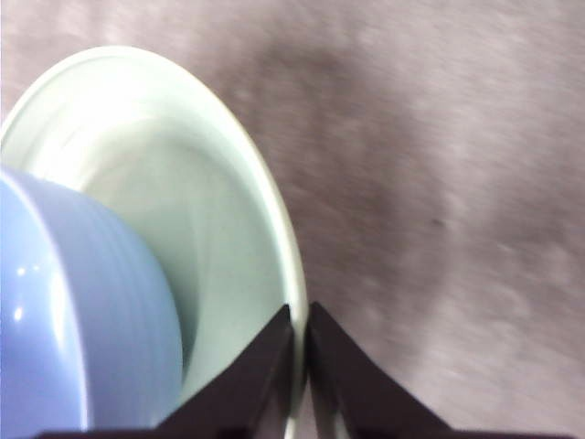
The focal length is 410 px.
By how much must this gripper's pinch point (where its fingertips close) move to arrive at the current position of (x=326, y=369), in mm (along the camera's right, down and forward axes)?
(5, 2, -36)

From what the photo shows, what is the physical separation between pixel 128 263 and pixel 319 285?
82 millimetres

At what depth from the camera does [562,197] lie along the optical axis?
0.142 m

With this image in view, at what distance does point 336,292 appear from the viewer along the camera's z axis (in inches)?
6.94

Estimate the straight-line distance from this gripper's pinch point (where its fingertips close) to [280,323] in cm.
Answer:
1.8

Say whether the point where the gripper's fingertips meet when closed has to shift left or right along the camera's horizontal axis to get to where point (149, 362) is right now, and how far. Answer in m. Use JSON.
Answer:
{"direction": "left", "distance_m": 0.046}

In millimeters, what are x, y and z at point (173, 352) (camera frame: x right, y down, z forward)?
(-41, 44, 136)

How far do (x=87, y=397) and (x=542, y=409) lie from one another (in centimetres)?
13.8

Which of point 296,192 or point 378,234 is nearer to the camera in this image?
point 378,234

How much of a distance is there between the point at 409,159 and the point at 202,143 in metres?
0.082

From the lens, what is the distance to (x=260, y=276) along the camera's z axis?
13.4cm

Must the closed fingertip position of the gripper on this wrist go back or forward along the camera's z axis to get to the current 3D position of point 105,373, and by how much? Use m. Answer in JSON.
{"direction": "back", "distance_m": 0.019}

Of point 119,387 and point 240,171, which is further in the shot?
point 240,171

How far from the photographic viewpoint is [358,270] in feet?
0.565

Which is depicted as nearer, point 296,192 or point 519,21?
point 519,21

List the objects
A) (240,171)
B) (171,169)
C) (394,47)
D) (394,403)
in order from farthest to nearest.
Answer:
1. (394,47)
2. (171,169)
3. (240,171)
4. (394,403)

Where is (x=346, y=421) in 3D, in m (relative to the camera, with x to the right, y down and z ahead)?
(0.008, 0.034, 0.070)

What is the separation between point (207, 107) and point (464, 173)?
9.8 cm

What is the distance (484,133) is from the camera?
15.6cm

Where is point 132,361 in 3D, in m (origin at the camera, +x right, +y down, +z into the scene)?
(-0.047, 0.040, 0.116)

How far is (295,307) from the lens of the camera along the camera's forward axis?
0.106 meters

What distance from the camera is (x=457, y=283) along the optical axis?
0.154m

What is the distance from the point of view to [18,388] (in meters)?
0.162

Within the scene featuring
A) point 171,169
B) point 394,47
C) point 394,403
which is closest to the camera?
point 394,403

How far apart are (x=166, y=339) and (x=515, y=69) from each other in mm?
156

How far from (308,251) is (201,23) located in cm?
15.0

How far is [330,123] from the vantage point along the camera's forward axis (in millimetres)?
187
